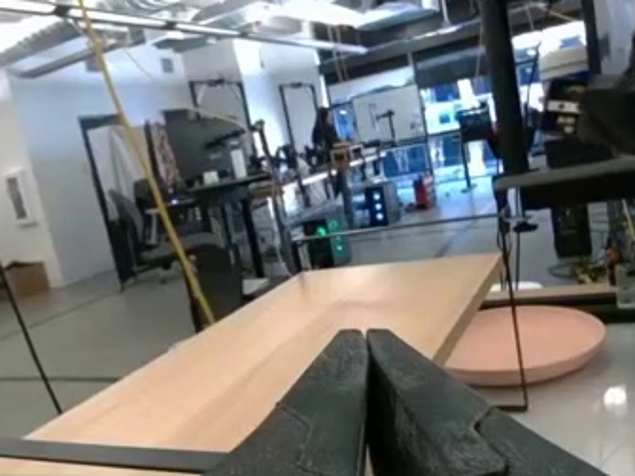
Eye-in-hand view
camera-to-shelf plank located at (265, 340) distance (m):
0.40
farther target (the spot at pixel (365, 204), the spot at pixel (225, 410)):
spot at pixel (365, 204)
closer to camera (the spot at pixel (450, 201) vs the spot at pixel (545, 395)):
spot at pixel (545, 395)
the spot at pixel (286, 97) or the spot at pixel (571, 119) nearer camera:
spot at pixel (571, 119)
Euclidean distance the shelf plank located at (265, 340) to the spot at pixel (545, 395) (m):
0.31
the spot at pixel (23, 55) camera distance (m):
5.19
